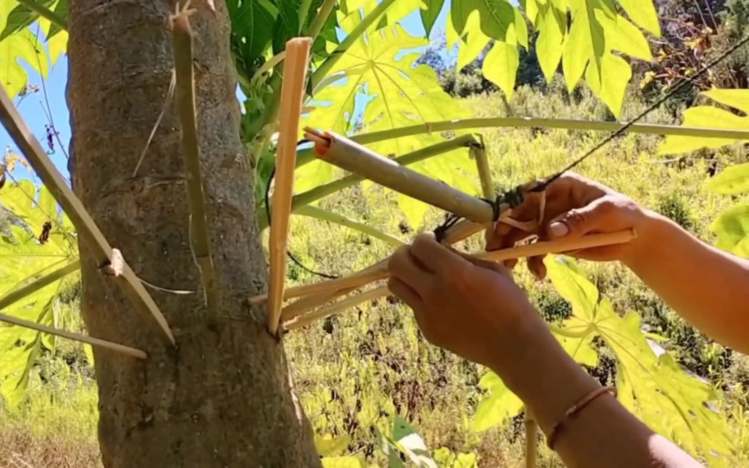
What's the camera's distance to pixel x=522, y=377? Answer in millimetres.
1034mm
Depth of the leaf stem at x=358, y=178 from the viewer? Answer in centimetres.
123.8cm
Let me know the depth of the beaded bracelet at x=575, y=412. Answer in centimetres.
101.7cm
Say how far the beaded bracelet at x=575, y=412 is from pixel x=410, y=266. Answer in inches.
7.8in
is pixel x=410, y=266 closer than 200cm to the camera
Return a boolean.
true
